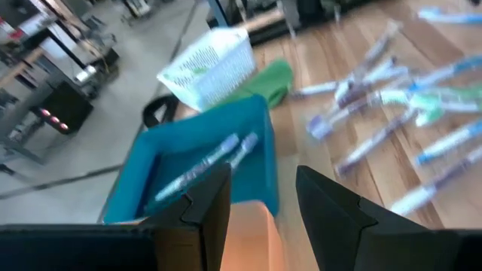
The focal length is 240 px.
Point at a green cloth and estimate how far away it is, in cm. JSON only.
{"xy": [269, 83], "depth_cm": 49.4}
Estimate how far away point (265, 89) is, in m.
0.487
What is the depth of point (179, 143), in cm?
47.1
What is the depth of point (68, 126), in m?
3.188
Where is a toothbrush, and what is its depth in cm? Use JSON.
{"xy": [224, 147], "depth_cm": 41.1}
